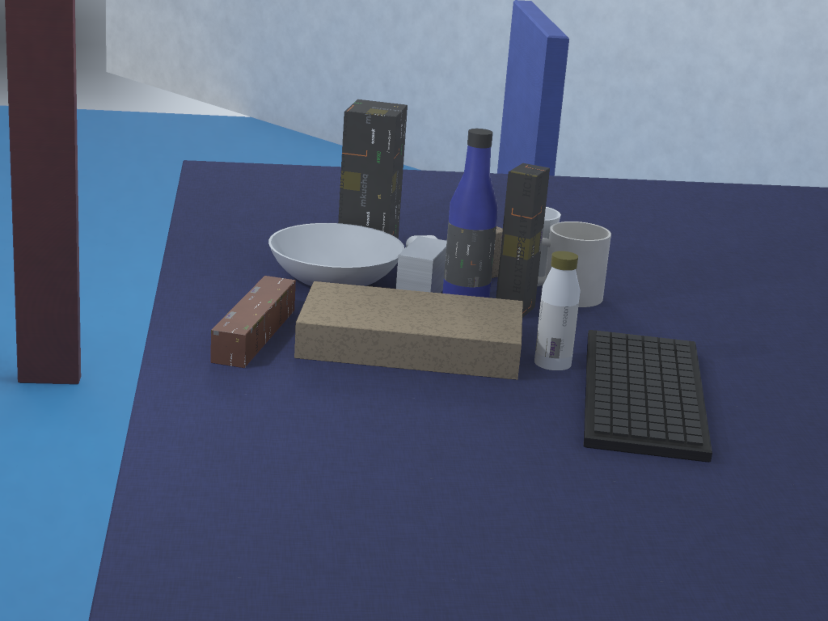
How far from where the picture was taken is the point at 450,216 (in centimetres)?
176.1

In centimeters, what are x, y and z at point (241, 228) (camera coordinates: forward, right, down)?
(205.1, -24.8, -11.8)

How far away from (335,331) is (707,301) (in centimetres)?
56.4

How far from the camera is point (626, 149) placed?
4.98m

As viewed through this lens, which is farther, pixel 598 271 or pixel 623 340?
pixel 598 271

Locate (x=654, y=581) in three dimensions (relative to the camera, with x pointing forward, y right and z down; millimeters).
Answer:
(1235, 208, 235)

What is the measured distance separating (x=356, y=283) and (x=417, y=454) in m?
0.43

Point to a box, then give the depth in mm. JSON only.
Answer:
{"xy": [252, 322], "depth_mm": 1614}

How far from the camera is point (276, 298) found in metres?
1.69

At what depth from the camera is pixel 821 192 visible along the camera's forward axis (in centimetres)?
245.0

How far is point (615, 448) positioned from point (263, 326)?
0.44m

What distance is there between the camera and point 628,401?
5.084 feet

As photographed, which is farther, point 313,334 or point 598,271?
point 598,271

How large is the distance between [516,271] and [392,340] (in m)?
0.24

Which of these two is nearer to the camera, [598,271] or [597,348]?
[597,348]

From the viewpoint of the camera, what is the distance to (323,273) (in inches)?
70.38

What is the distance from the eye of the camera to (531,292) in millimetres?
1808

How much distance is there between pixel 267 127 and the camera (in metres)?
6.11
